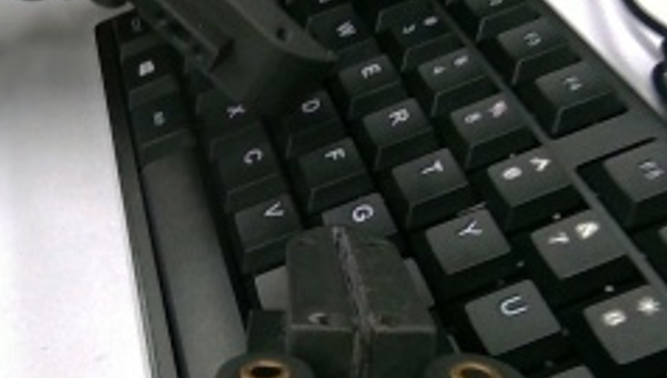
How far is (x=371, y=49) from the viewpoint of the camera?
6.90 inches

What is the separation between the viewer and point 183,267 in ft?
0.464

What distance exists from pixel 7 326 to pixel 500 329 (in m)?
0.126

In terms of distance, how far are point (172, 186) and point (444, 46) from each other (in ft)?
0.270

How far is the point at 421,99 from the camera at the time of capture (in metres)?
0.164

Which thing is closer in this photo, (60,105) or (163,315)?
(163,315)

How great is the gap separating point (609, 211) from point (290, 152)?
75 millimetres

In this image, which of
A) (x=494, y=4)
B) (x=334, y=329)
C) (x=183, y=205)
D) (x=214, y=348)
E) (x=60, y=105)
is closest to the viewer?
(x=334, y=329)

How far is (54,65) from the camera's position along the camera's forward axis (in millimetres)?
221

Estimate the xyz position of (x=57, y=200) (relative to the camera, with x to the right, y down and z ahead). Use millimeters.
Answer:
(-85, 3, 180)

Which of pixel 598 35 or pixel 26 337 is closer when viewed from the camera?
pixel 26 337

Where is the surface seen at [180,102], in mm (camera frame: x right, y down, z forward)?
(-45, -25, 175)

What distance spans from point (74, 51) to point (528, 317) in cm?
18.7

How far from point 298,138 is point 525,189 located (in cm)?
5.7

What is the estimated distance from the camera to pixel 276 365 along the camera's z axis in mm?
66

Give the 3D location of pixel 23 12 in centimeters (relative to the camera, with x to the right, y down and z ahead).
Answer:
(-12.9, -7.3, 24.6)

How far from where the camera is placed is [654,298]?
11.8 cm

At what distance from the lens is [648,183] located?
13.3cm

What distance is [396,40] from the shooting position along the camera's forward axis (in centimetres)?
17.4

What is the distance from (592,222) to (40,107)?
0.178 meters

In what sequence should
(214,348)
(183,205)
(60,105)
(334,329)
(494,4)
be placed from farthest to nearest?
(60,105)
(494,4)
(183,205)
(214,348)
(334,329)

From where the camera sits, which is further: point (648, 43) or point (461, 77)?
point (648, 43)

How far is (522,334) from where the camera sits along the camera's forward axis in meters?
0.118
